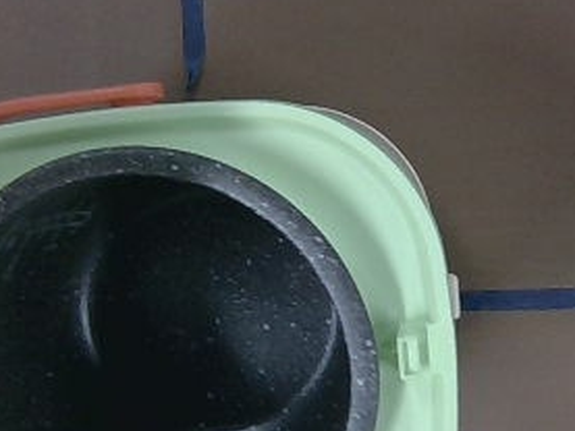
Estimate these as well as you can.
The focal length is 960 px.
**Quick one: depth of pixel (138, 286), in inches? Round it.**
16

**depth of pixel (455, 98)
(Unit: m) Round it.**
0.44

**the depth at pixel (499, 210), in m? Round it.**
0.44

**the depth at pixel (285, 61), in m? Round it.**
0.45

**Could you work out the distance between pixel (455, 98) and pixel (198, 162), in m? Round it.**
0.19

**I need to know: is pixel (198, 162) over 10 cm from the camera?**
yes

